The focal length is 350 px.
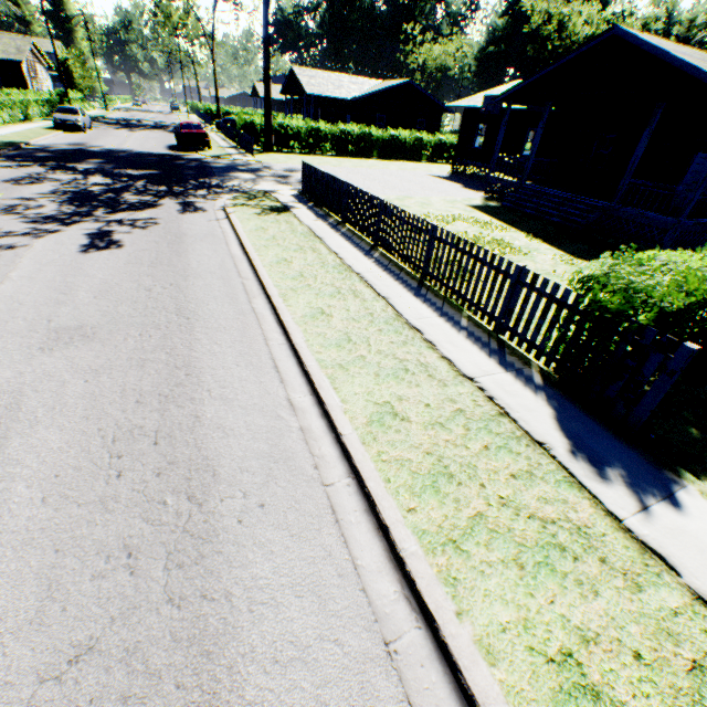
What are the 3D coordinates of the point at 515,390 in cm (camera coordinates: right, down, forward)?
(224, 51, 489)

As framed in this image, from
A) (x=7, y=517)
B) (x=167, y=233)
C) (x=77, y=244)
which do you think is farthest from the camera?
(x=167, y=233)

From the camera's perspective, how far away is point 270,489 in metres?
3.38

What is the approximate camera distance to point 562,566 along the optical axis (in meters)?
2.92

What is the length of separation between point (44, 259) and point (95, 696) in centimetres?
807

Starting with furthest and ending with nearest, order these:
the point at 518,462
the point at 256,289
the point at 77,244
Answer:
the point at 77,244
the point at 256,289
the point at 518,462

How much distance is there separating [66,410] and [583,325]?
632 centimetres

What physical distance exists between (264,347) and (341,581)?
3.45m

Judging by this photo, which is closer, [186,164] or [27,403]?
[27,403]

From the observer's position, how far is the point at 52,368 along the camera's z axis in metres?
4.50

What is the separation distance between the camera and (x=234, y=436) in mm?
3871

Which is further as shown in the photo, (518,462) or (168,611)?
(518,462)

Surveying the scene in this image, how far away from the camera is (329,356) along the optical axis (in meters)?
5.14

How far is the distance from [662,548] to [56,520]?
17.1ft

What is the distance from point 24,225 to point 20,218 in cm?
82

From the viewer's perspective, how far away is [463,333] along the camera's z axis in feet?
20.1

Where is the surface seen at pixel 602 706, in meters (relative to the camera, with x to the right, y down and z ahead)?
(1.56, 2.21, 2.21)

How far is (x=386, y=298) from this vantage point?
7.01 m

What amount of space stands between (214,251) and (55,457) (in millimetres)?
6289

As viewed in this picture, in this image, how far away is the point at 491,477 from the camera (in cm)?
360

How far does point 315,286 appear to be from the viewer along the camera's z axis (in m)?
7.16

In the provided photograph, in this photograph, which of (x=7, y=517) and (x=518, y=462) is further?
(x=518, y=462)

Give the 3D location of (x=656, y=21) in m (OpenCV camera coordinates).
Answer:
(63.16, -69.14, 73.62)
